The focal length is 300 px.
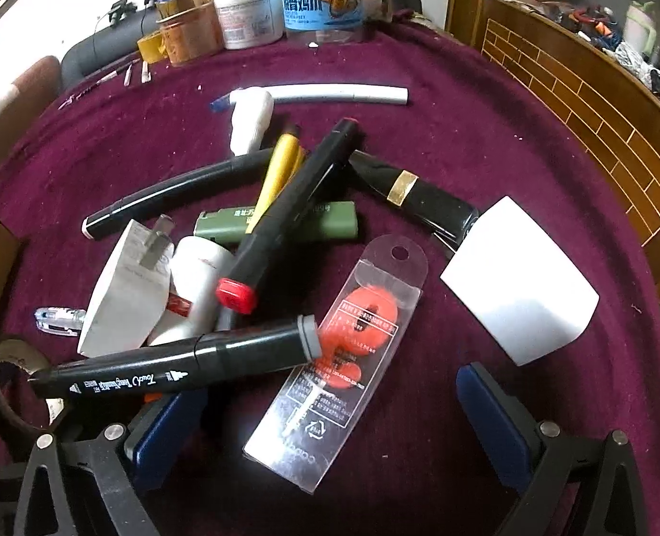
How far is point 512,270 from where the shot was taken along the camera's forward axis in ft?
0.290

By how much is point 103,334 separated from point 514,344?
162 mm

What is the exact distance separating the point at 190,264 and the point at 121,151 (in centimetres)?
19.3

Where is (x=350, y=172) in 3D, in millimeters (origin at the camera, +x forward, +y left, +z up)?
(158, -11, 53)

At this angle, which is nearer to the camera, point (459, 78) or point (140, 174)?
point (140, 174)

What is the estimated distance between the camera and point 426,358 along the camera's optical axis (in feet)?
0.368

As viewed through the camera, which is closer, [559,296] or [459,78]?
[559,296]

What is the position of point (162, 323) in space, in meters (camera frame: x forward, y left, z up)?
(0.094, 0.061, -0.020)

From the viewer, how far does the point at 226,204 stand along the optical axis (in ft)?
0.515

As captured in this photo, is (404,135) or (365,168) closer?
(365,168)

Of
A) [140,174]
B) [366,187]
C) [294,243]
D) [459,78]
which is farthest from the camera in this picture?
[459,78]

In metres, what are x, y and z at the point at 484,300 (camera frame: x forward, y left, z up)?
(0.107, -0.062, -0.013)

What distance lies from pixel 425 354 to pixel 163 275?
0.108 m

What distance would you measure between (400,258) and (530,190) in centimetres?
12.5

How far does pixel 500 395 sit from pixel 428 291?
0.059 metres

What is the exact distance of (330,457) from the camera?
8.5cm

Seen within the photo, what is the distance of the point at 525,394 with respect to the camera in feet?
0.329

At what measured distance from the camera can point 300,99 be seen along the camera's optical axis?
205 mm

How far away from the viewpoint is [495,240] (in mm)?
92

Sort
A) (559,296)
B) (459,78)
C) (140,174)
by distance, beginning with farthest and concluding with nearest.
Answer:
(459,78), (140,174), (559,296)

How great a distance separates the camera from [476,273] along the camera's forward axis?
10.4cm

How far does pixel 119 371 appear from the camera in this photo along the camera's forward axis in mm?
75

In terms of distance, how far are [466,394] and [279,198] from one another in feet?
0.361
